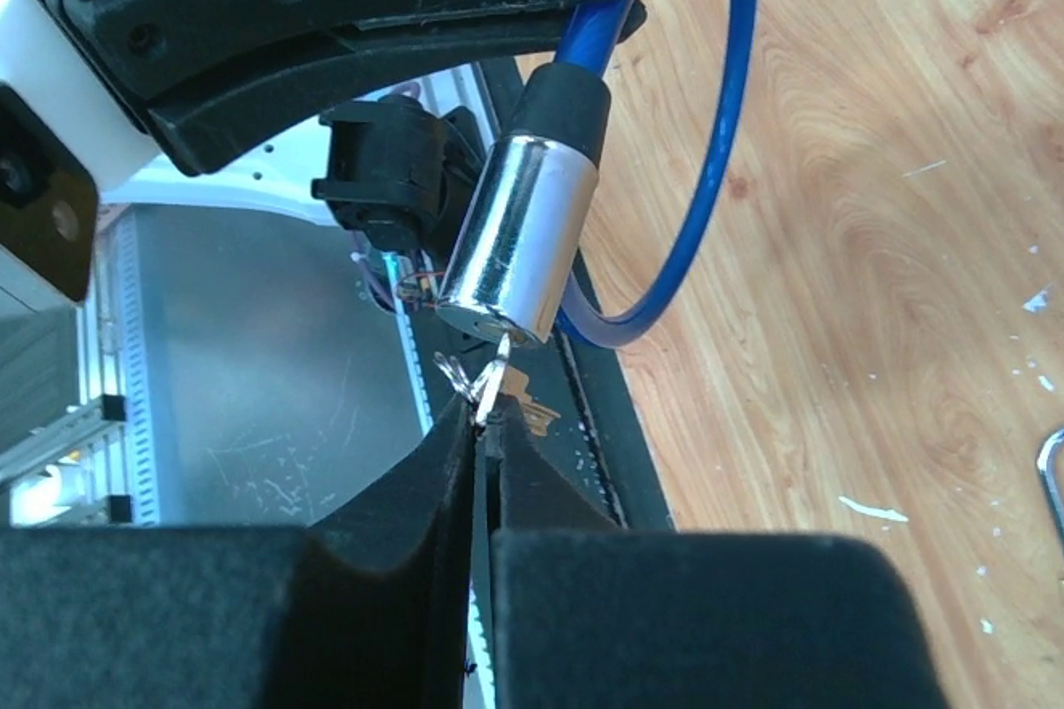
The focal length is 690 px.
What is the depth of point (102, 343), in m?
0.797
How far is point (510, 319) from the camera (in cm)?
13.7
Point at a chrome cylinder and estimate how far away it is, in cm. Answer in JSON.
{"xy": [515, 251], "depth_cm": 13.9}
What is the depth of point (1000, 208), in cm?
37.3
